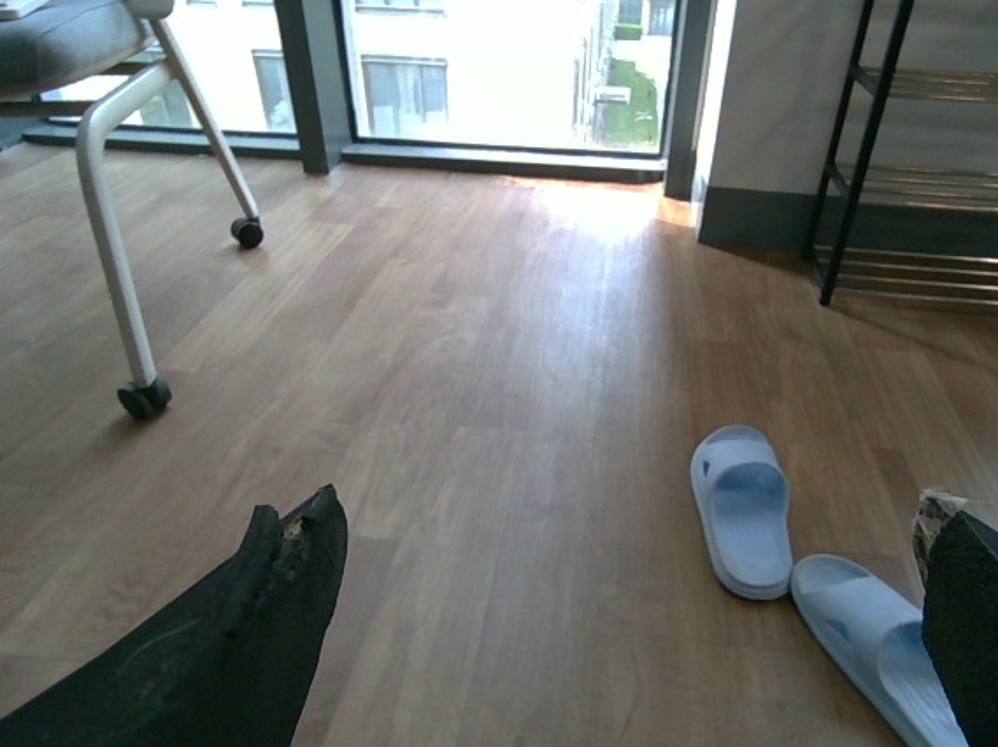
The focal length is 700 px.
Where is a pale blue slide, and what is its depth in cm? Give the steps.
Location: (739, 479)
Edges: (725, 426), (768, 598)
Size in pixels = sqrt((768 - 725)^2 + (598 - 426)^2) = 177 px
Actual size ≈ 19.6 cm
Distance = focal length * actual size / size in pixels = 700 * 19.6 / 177 = 77.5 cm
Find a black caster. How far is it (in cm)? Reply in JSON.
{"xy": [149, 400], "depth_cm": 89.8}
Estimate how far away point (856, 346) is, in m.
1.059
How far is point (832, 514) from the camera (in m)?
0.777
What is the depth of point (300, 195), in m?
1.563
